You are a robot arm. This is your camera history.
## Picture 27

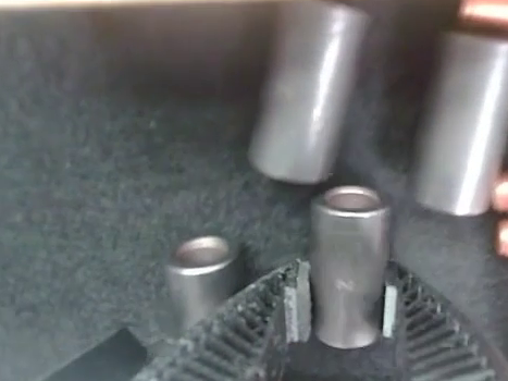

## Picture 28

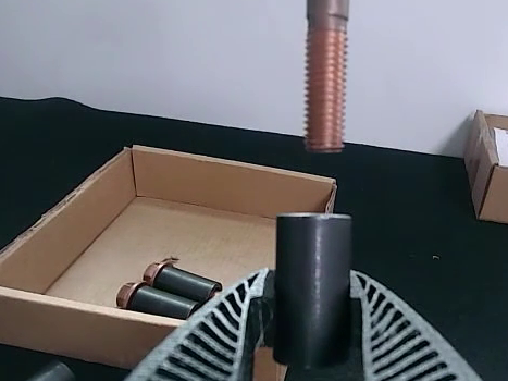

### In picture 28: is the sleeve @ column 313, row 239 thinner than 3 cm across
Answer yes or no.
yes

